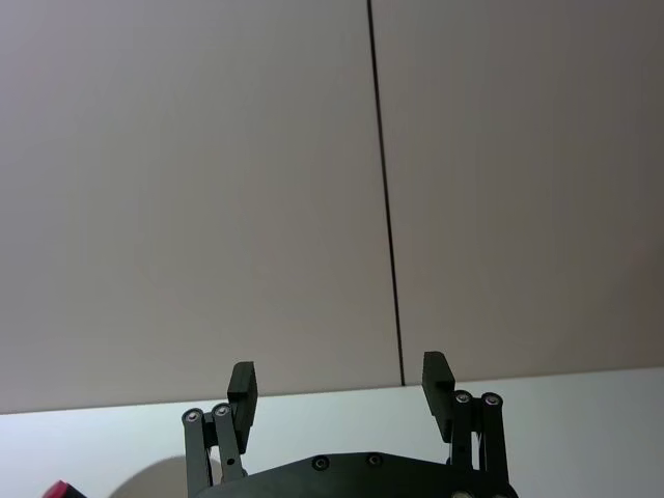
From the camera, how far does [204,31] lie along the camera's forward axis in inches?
15.22

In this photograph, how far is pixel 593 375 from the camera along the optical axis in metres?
0.475

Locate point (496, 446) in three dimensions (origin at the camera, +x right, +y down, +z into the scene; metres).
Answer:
(0.057, 0.068, 0.140)

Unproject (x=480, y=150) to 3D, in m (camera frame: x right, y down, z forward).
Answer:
(0.149, -0.097, 0.402)

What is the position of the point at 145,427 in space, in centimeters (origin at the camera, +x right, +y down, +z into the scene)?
(-22.7, 22.0, 49.8)

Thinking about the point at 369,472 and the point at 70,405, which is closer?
the point at 369,472

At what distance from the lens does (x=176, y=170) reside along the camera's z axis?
1.432ft

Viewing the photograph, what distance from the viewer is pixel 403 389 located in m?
0.501

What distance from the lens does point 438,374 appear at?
6.43 inches

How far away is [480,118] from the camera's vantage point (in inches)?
15.43

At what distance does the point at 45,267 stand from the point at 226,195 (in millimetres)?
251

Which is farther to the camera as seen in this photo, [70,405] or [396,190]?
[70,405]

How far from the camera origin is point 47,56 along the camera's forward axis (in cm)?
40.5

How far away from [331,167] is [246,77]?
121 millimetres

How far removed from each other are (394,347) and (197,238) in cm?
26.3

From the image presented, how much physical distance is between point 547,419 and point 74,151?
1.900 ft

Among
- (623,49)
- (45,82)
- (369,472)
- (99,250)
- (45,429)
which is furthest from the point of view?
(45,429)

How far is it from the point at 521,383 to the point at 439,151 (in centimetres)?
29.0

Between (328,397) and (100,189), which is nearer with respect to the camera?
(100,189)

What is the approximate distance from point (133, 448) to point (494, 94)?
54.1 cm

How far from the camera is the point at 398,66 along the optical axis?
1.256 ft

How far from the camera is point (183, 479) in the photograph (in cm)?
28.9

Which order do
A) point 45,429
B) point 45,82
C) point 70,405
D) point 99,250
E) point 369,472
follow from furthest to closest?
point 70,405, point 45,429, point 99,250, point 45,82, point 369,472
